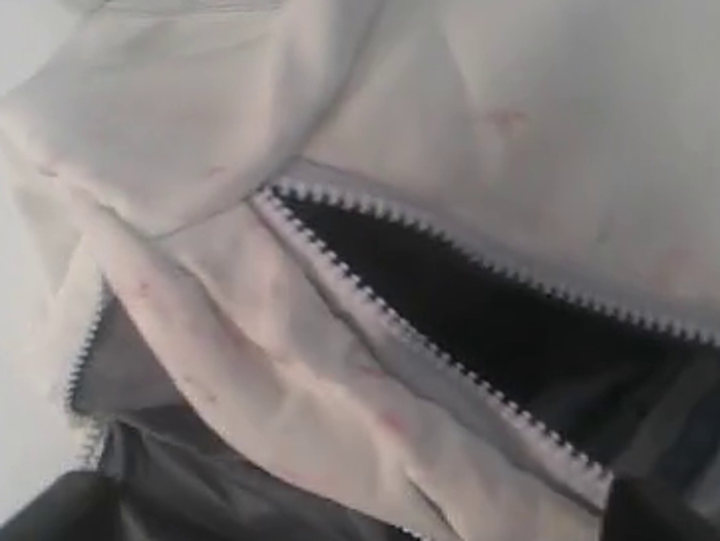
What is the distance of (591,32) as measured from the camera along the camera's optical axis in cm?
25.0

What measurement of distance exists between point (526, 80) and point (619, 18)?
3.1cm

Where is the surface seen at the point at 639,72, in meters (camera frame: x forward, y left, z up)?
(0.249, -0.071, 0.050)

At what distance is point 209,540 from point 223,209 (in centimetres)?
14.3

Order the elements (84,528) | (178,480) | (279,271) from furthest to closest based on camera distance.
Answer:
(178,480)
(279,271)
(84,528)

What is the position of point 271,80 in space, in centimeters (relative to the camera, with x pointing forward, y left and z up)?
(22.8, 2.1, 4.4)

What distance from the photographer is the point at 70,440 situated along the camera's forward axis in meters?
0.325

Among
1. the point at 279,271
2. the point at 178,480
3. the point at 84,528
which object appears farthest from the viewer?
the point at 178,480

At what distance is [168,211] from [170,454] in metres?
0.135

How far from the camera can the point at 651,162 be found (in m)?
0.245

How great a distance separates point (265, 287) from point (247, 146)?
0.034 metres

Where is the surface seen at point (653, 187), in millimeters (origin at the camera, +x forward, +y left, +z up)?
(244, -73, 20)

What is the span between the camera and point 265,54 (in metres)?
0.232

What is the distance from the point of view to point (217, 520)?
1.040 feet

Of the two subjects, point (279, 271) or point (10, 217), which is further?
point (10, 217)

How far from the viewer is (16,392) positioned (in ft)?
1.086

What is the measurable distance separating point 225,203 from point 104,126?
0.032 m

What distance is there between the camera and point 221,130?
0.726 feet

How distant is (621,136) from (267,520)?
0.164 metres

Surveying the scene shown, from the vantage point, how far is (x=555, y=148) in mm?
244

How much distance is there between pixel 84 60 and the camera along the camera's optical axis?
0.226m
